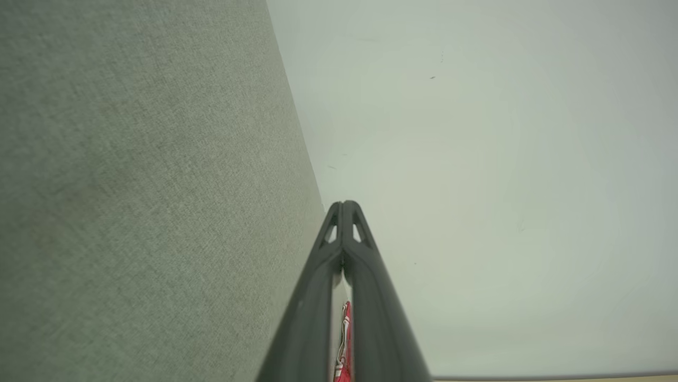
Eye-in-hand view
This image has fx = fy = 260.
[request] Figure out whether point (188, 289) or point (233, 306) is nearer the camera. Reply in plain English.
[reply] Looks like point (188, 289).
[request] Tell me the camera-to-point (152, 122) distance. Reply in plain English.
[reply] The depth is 15 cm.
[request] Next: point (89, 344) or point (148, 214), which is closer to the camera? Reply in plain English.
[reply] Point (89, 344) is closest.
